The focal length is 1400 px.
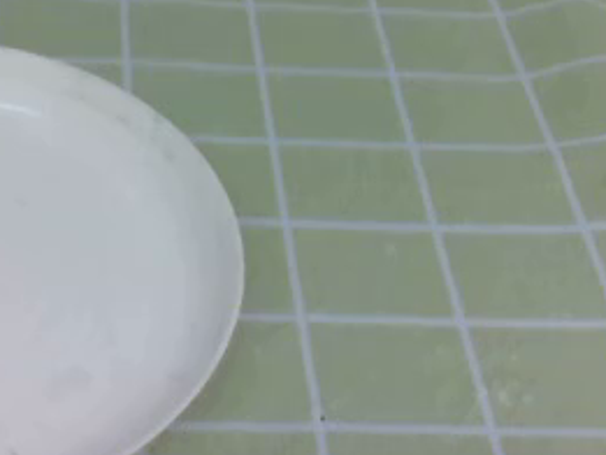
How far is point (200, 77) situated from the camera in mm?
510

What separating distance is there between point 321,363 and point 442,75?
0.157 metres

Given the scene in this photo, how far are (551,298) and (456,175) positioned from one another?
0.060m

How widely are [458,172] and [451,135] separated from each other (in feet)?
0.066

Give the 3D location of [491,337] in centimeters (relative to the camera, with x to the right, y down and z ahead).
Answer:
(5.7, 3.3, 43.8)

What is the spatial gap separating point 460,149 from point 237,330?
0.402 ft

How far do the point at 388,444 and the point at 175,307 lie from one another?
7.6 cm

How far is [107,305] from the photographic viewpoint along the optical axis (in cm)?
42.1

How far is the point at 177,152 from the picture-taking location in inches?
18.37

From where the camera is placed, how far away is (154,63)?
511 mm

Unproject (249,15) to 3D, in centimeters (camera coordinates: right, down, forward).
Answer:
(-2.1, -8.3, 54.4)

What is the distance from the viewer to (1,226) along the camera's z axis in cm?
43.7

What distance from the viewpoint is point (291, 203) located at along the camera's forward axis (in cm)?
46.8

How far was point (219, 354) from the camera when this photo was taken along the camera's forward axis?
0.403m

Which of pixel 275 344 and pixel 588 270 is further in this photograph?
pixel 588 270

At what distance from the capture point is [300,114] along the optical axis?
19.82 inches

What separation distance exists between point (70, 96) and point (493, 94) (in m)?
0.159

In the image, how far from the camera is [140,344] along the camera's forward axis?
412 millimetres

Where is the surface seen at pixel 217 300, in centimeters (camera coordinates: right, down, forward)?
(-2.6, 2.2, 42.8)
